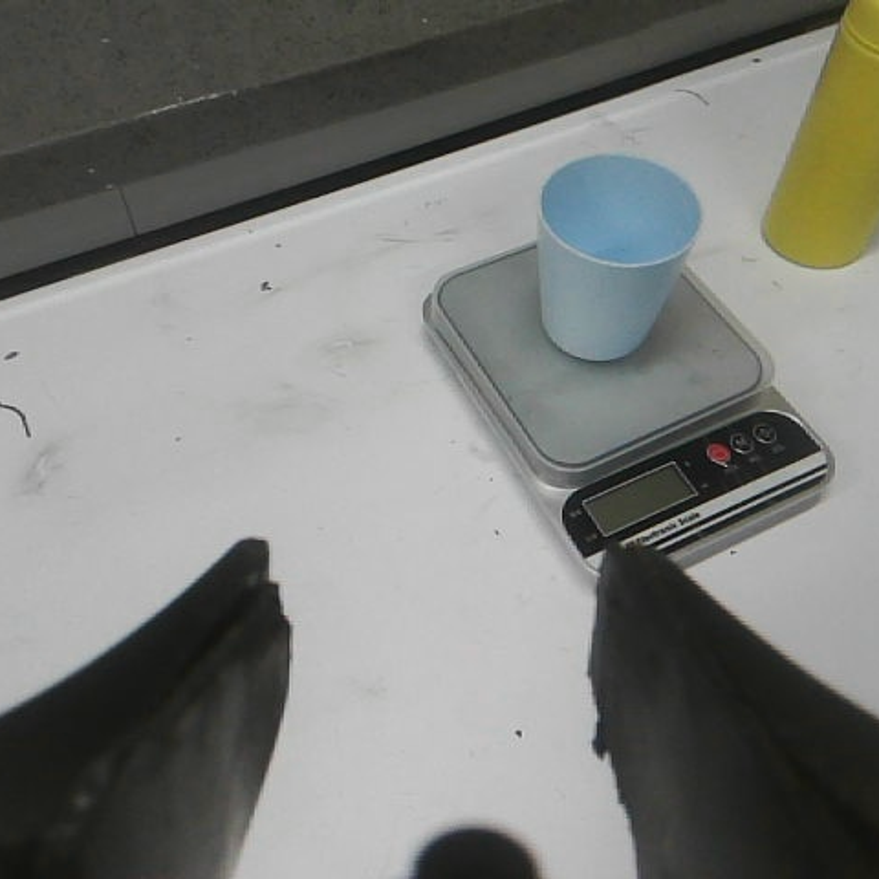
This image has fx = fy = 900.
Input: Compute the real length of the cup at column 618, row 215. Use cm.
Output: 9.7 centimeters
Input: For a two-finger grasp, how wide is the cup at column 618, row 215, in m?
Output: 0.066 meters
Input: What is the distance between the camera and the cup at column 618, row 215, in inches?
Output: 17.4 inches
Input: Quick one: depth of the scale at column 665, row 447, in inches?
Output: 17.6 inches
